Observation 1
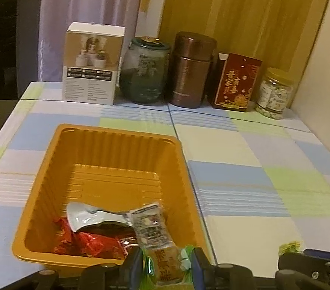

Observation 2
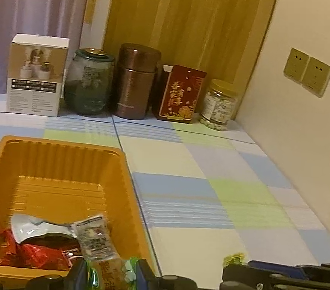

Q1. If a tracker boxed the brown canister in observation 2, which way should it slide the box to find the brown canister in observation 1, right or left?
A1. Right.

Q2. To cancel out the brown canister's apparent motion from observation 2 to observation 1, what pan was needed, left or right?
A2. Right.

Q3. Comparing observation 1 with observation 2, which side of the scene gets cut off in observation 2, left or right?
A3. Left.

